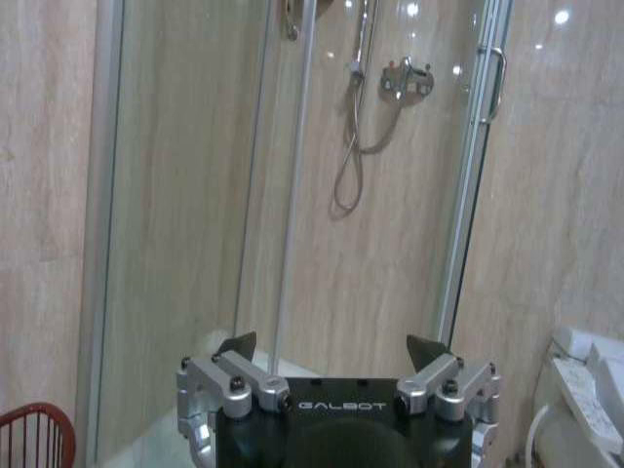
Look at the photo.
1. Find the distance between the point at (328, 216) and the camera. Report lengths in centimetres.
Estimated at 130.1 centimetres.
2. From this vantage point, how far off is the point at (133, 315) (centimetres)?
About 81.8 centimetres from the camera.
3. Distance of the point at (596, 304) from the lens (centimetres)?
Looks like 108.8 centimetres.
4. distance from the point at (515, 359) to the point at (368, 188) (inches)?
That's roughly 28.0 inches.
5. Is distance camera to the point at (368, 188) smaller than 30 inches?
no
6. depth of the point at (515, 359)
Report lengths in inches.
Estimated at 45.2 inches.
